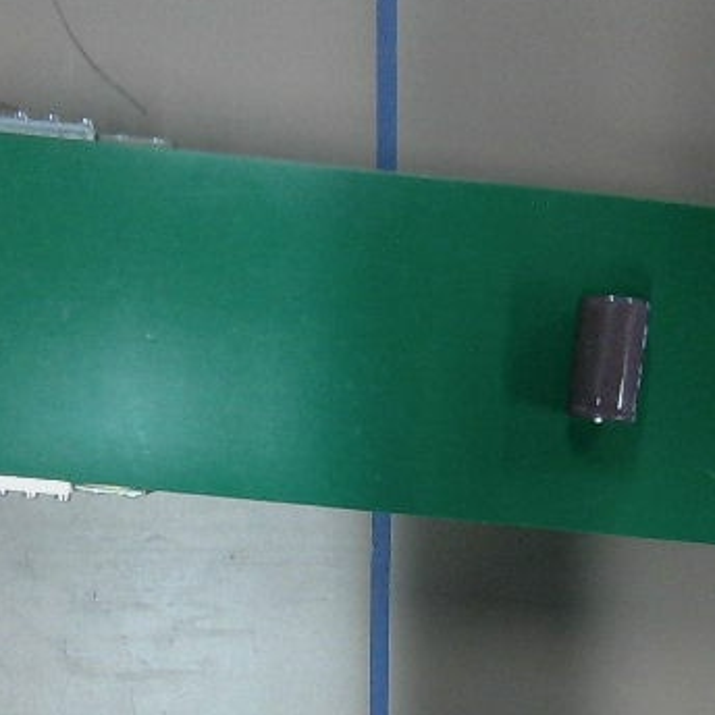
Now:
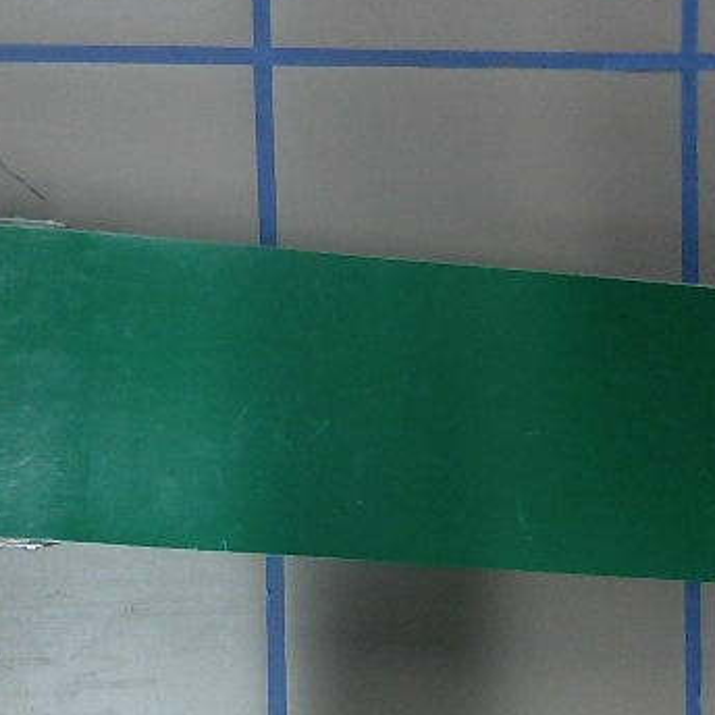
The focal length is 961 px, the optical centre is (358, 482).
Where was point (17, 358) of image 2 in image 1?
[120, 292]
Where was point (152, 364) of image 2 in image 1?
[263, 302]
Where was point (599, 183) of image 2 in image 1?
out of view
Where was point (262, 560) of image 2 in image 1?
[369, 510]
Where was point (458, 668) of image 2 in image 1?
[572, 632]
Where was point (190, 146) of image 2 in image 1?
[305, 55]
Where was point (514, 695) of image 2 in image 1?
[631, 663]
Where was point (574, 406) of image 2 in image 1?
out of view
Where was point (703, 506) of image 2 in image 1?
out of view
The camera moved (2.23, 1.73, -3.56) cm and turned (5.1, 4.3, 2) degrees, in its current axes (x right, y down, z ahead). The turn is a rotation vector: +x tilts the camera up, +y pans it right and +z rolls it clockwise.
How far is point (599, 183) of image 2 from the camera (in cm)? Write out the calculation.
Same point in image 1: out of view, so can't triangulate
Depth ~ 55.1 cm
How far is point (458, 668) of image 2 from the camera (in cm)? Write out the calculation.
Same point in image 1: (572, 632)
Lens distortion: small
Corrected for the turn = (572, 632) rotated by (-5.1, -4.3, -2) degrees = (507, 712)
Shift in x = 507 - 458 = 49 px
Pixels from centre = 507 - 358 = 149 px
Depth = (focal length * move right - pixels from centre * move ahead) / shift = (961 * 2.23 - 149 * (-3.56)) / 49 = (2143.03 - (-530.44)) / 49 = 2673.47 / 49 = 54.6 cm
